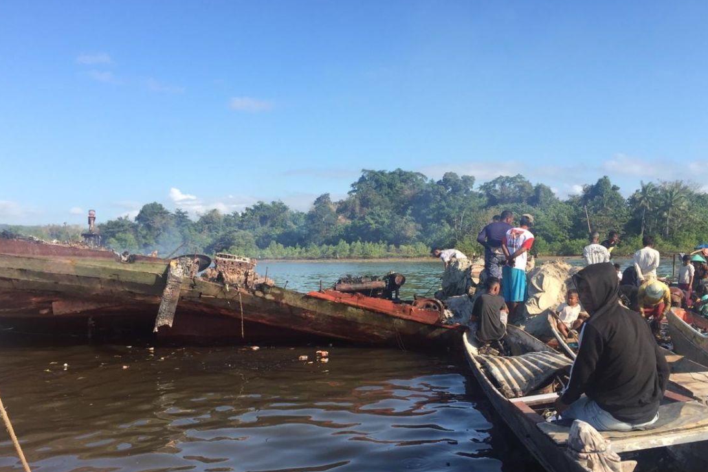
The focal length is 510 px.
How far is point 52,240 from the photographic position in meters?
14.2

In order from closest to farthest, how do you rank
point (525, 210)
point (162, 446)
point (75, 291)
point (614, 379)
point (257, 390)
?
point (614, 379), point (162, 446), point (257, 390), point (75, 291), point (525, 210)

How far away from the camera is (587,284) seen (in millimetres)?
3678

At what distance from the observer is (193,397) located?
7.18 meters

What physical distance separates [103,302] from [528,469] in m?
8.10

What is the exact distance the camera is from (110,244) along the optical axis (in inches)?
1959

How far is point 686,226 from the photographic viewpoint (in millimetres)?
41623

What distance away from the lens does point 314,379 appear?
26.4 ft

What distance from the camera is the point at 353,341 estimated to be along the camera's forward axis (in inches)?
392

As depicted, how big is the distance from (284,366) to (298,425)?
2.57m

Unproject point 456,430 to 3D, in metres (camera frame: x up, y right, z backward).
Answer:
(-2.33, 1.23, -6.07)

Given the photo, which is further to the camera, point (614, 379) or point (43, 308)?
point (43, 308)

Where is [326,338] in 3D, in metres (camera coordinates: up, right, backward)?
(-2.00, -0.53, -9.95)

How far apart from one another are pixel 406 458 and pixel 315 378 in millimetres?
3022

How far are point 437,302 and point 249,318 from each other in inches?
144

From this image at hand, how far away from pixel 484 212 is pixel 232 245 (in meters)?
27.2

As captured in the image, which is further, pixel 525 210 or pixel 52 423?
pixel 525 210

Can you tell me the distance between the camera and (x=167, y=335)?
1008cm

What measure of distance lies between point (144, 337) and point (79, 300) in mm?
1403

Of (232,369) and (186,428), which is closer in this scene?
(186,428)

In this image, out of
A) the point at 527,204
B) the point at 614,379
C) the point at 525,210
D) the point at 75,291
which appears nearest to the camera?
the point at 614,379

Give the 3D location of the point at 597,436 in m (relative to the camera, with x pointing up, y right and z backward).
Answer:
(-1.39, 1.69, -3.51)

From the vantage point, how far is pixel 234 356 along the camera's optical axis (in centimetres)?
938
